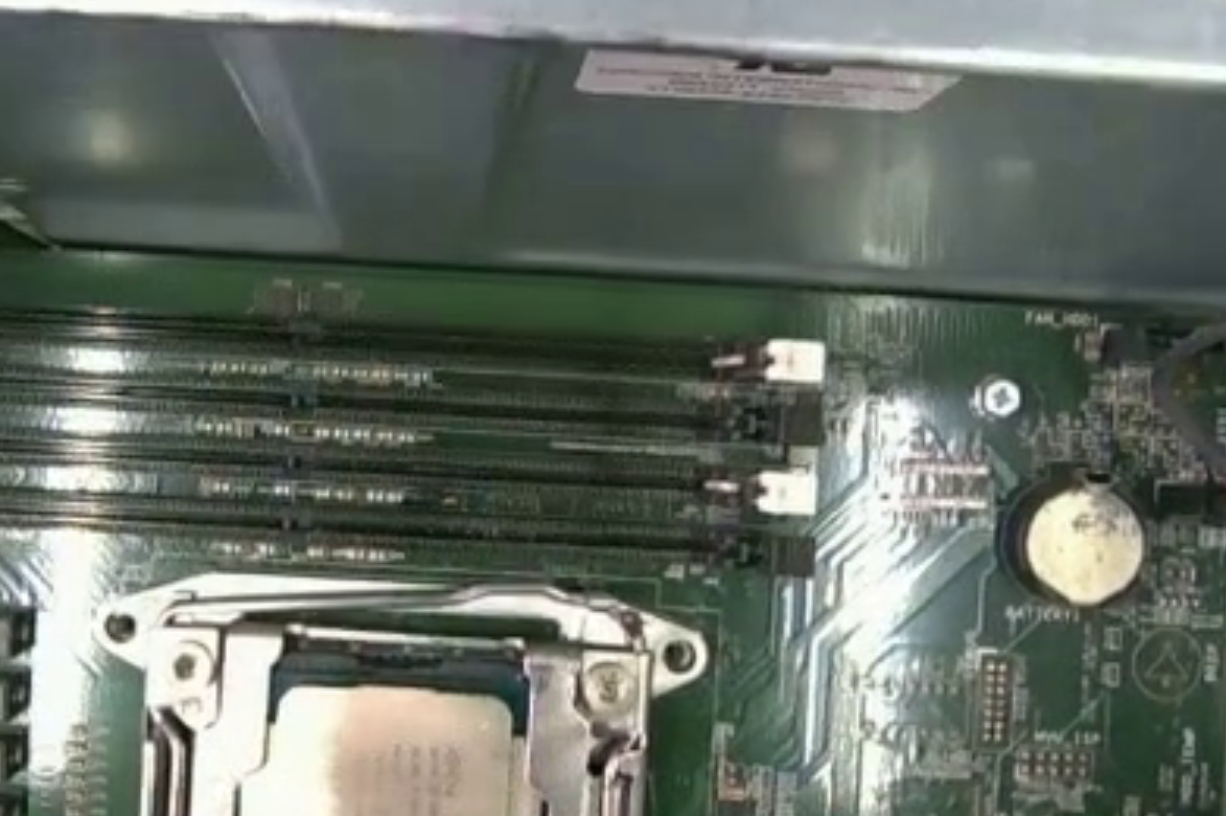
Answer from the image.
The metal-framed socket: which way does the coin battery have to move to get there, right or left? left
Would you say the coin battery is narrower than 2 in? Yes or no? yes
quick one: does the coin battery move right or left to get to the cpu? left
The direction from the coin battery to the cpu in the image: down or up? down
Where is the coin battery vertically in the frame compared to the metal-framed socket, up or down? up
